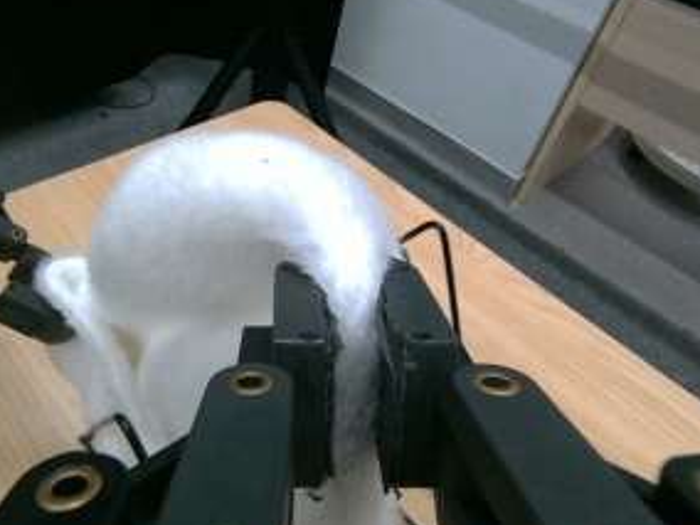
> Depth of the surface at (496, 326) from the viewer?
17.6 in.
> does the surface at (393, 304) sit closer to the lens than the surface at (20, 92) does
Yes.
> What is the depth value of the surface at (215, 126)?
22.1 in.
> Camera distance of the surface at (67, 144)?
55.6 in.
> Looking at this photo, what's the depth of the surface at (62, 348)?
9.7 in.
> Tell me the distance from the viewpoint to the surface at (324, 8).
55.3 in.
> Give me the direct distance from the surface at (496, 326) to the surface at (324, 8).
47.8 in.
